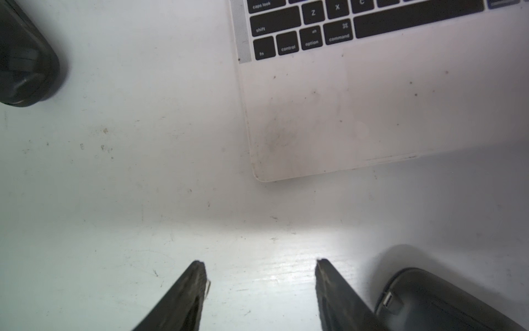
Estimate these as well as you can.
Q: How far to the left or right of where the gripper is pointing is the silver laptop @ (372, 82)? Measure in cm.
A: right: 8.6
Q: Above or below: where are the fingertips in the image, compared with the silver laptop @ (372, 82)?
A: below
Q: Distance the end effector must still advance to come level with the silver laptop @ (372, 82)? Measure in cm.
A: 9.3
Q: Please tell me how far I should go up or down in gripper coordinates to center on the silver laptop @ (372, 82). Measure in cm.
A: up: 7.6
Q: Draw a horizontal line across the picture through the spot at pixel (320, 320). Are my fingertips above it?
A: yes
